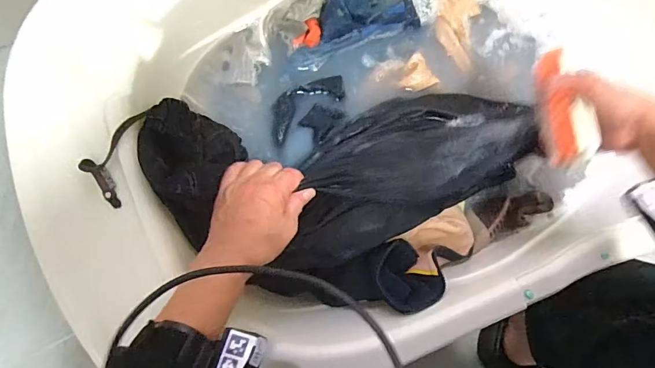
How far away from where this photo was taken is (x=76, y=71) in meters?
0.423

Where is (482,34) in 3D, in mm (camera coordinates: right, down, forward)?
(228, -220, 637)

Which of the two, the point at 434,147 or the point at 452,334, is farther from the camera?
the point at 434,147

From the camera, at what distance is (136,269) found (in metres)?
0.424

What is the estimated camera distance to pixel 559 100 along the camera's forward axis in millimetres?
463

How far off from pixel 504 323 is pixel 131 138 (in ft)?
1.951

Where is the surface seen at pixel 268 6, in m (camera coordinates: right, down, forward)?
(-0.079, -0.239, 0.584)

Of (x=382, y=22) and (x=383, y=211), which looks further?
(x=382, y=22)

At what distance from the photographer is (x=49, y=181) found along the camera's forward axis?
41.3 centimetres

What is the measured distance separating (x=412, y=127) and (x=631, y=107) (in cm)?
24.5

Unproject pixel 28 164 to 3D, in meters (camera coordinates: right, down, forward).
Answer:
(-0.283, -0.018, 0.410)

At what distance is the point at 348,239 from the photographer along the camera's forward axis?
0.518 metres

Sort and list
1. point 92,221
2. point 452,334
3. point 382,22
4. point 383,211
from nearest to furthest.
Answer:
point 92,221
point 452,334
point 383,211
point 382,22

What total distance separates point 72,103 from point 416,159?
385 millimetres

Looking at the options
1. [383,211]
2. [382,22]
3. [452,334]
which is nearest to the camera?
[452,334]

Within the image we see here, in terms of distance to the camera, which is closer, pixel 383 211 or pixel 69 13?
pixel 69 13

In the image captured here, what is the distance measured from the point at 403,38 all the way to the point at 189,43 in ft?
0.962

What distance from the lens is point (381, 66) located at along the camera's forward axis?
2.010ft

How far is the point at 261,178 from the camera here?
0.454 metres

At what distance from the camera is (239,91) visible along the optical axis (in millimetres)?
579

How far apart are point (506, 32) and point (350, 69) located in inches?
9.69

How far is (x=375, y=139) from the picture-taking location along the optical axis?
56.6 cm

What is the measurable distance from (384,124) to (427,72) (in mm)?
108
